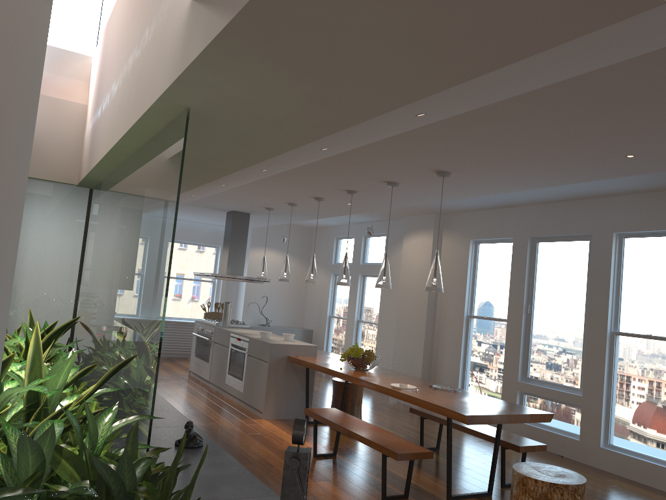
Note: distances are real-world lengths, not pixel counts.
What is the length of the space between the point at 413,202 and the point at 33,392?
4.45 m

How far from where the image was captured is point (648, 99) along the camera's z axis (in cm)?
281

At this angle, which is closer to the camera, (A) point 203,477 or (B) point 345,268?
(A) point 203,477

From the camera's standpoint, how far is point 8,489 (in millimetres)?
1741

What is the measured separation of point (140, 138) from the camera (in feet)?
11.7

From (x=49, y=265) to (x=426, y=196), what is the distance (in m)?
3.84

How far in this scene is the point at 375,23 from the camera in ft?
5.81

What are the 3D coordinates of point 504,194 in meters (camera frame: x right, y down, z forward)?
(1.89, -0.60, 6.35)

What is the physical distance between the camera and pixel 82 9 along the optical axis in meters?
7.12

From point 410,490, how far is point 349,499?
0.58 metres

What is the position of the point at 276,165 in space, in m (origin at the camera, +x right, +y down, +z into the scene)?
(-0.43, -0.65, 4.39)

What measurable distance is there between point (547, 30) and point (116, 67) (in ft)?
11.2

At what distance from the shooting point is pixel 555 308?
642 cm

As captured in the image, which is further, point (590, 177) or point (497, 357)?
point (497, 357)

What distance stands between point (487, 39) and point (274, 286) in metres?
9.57

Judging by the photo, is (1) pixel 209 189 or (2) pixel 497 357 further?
(2) pixel 497 357

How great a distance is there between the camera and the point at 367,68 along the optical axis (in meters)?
2.12

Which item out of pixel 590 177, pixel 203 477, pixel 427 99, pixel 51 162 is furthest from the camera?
pixel 51 162

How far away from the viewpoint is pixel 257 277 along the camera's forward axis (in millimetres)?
7800

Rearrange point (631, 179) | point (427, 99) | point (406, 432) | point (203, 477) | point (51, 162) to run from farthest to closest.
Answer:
point (406, 432)
point (51, 162)
point (631, 179)
point (203, 477)
point (427, 99)

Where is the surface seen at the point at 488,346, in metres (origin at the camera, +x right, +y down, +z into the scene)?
(1.95, 1.21, 7.20)

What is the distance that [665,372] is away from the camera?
5288 millimetres

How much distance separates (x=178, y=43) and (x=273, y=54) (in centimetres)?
63
